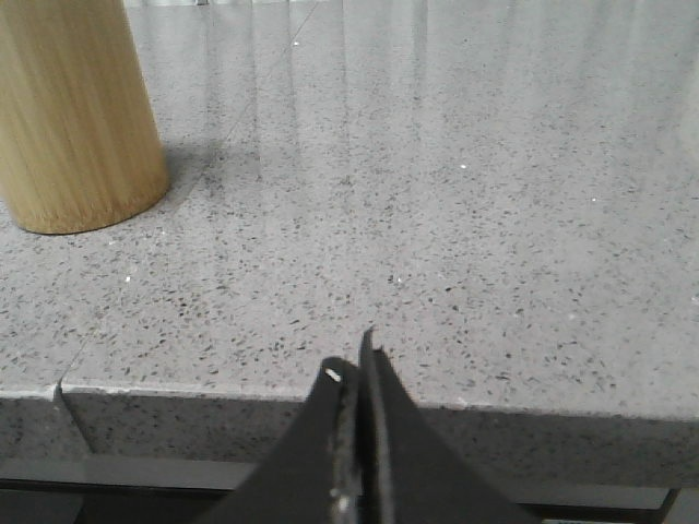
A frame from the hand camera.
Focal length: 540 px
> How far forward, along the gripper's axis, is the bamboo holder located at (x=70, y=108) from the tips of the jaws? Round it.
14 centimetres along the approach axis.
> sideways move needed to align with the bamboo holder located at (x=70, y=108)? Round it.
That's 12 centimetres left.
